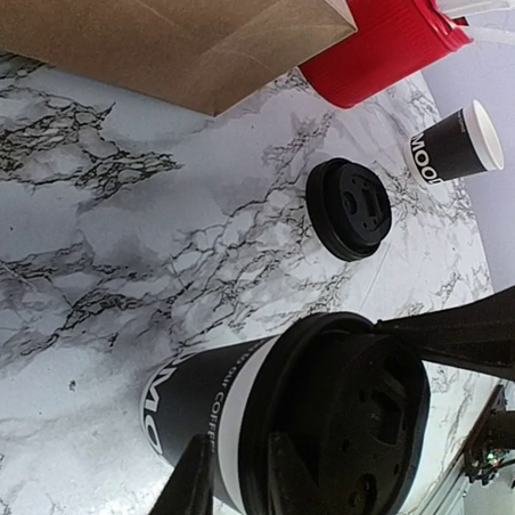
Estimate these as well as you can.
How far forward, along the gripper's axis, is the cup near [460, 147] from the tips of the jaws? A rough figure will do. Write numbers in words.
thirteen inches
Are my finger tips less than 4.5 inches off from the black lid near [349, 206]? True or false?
false
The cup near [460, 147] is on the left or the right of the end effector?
right
